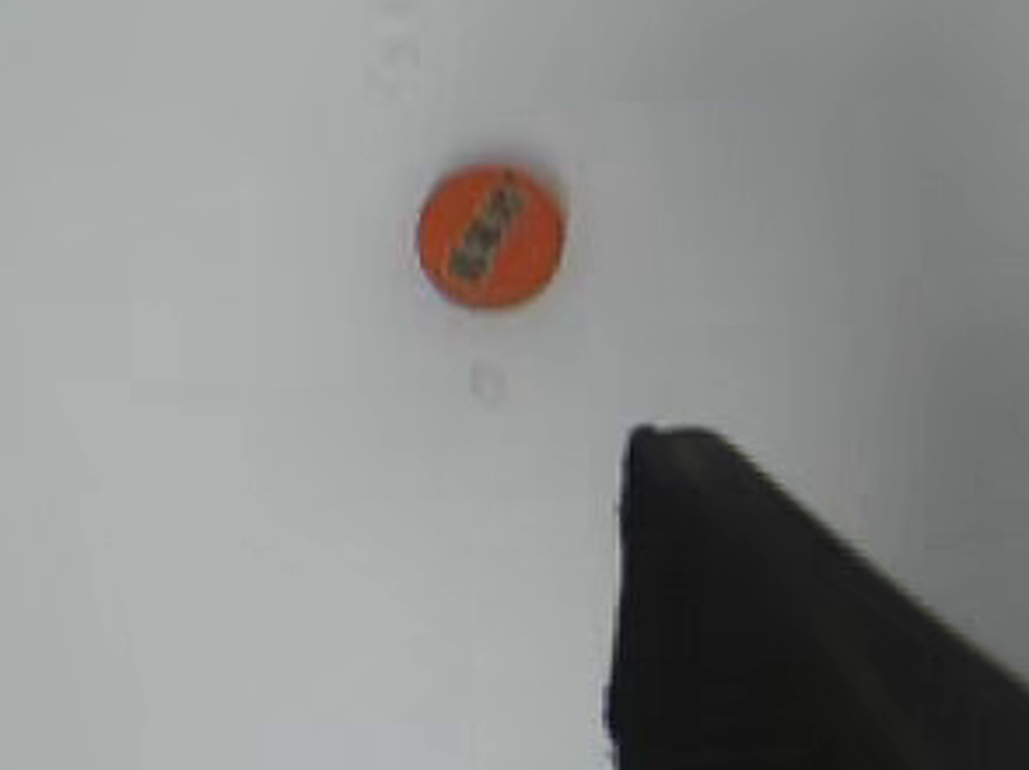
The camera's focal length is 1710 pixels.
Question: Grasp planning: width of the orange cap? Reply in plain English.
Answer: Around 2.9 cm, I'd say.

